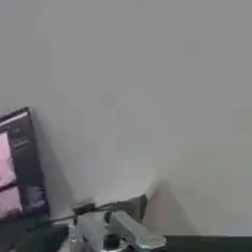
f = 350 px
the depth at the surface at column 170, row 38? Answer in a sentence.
In this image, the depth of the surface at column 170, row 38 is roughly 71.5 centimetres.
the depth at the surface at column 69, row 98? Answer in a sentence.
In this image, the depth of the surface at column 69, row 98 is roughly 83.6 centimetres.
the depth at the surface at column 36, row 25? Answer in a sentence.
In this image, the depth of the surface at column 36, row 25 is roughly 83.6 centimetres.
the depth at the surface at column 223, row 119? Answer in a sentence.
In this image, the depth of the surface at column 223, row 119 is roughly 70.1 centimetres.
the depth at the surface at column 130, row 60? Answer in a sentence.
In this image, the depth of the surface at column 130, row 60 is roughly 76.0 centimetres.
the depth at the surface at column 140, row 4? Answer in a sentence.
In this image, the depth of the surface at column 140, row 4 is roughly 72.8 centimetres.
